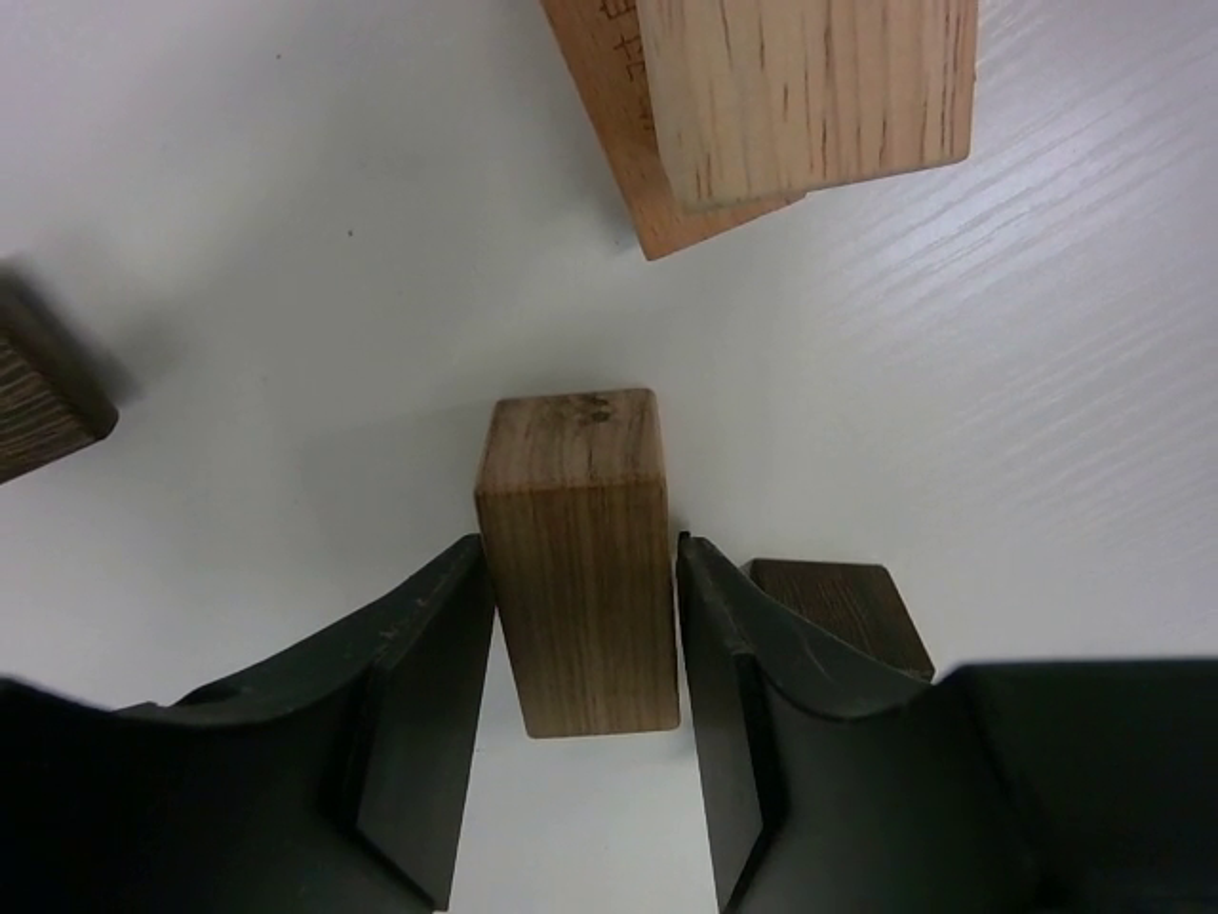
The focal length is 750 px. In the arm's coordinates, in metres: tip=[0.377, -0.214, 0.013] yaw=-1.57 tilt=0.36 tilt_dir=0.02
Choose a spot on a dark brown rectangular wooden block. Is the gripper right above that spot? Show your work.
Dark brown rectangular wooden block: pixel (58, 410)
Where the gripper would land: (582, 550)
Offset right in the picture ~ -0.082 m
Offset up in the picture ~ 0.039 m
Picture right, in the arm's axes = (cos(yaw), sin(yaw)) = (cos(-1.57), sin(-1.57)) = (0.001, -1.000)
Picture up, in the arm's axes = (-sin(yaw), cos(yaw)) = (1.000, 0.001)
Move = offset right * picture right + offset up * picture up = -0.082 * (0.001, -1.000) + 0.039 * (1.000, 0.001) = (0.039, 0.082) m
New position = tip + move = (0.377, -0.214) + (0.039, 0.082) = (0.416, -0.132) m
Distance to move = sqrt(0.039**2 + 0.082**2) = 0.091 m
Lined up (within 0.02 m)? 0.091 >= 0.02, so no
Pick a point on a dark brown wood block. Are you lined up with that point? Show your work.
Dark brown wood block: pixel (573, 494)
Where the gripper would land: (582, 550)
Offset right in the picture ~ 0.000 m
Offset up in the picture ~ 0.027 m
Picture right, in the arm's axes = (cos(yaw), sin(yaw)) = (cos(-1.57), sin(-1.57)) = (0.001, -1.000)
Picture up, in the arm's axes = (-sin(yaw), cos(yaw)) = (1.000, 0.001)
Move = offset right * picture right + offset up * picture up = 0.000 * (0.001, -1.000) + 0.027 * (1.000, 0.001) = (0.027, 0.000) m
New position = tip + move = (0.377, -0.214) + (0.027, 0.000) = (0.404, -0.214) m
Distance to move = sqrt(0.027**2 + 0.000**2) = 0.027 m
Lined up (within 0.02 m)? 0.027 >= 0.02, so no
